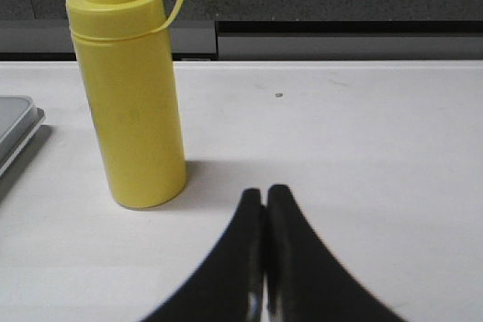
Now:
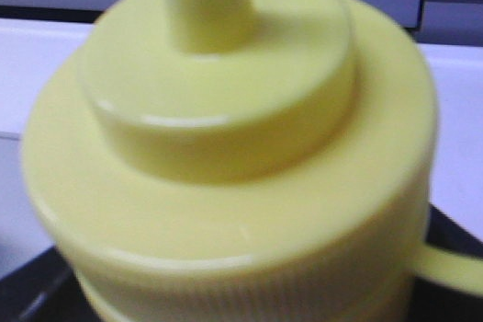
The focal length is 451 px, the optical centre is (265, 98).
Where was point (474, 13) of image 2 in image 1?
[244, 42]
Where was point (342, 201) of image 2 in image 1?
out of view
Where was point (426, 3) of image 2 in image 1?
[218, 38]
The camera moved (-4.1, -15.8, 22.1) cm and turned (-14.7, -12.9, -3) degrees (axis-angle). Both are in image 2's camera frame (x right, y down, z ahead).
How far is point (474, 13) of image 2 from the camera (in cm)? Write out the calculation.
Same point in image 1: (244, 42)
Lens distortion: small
With the camera's turn undone = (244, 42) rotated by (14.7, 12.9, 3) degrees = (356, -83)
Parallax in x = 356 − 474 = -118 px
Pixels from centre = 356 − 265 = 91 px
Depth = (focal length × move right − pixels from centre × move ahead) / parallax = (451 × (-4.1) − 91 × 22.1) / (-118) = (-1849.1 − 2011.1) / (-118) = -3860.2 / (-118) = 32.7 cm
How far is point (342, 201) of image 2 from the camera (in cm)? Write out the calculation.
Same point in image 1: out of view, so can't triangulate
Depth ≈ 5.7 cm
